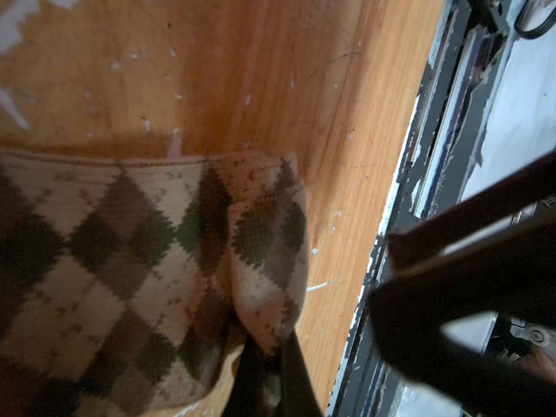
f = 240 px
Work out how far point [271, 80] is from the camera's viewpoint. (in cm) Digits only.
9.2
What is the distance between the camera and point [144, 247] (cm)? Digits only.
7.3
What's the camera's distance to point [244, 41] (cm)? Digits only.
8.3
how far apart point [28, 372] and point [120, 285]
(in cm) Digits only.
2.9
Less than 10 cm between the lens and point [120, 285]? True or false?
True.
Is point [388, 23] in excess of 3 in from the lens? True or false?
True.
